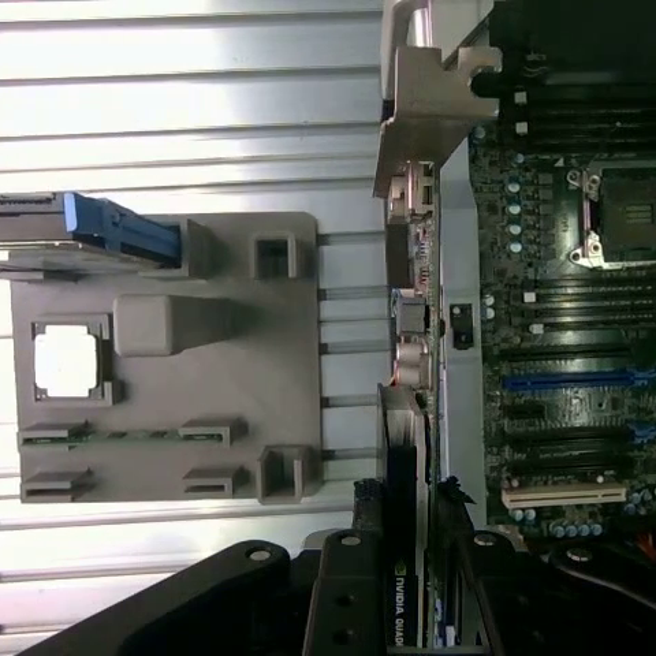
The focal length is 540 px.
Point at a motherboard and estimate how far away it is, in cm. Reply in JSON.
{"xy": [651, 258], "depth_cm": 38.2}
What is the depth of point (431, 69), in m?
0.12
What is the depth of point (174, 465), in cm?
39.3
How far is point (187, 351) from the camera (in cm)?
39.1
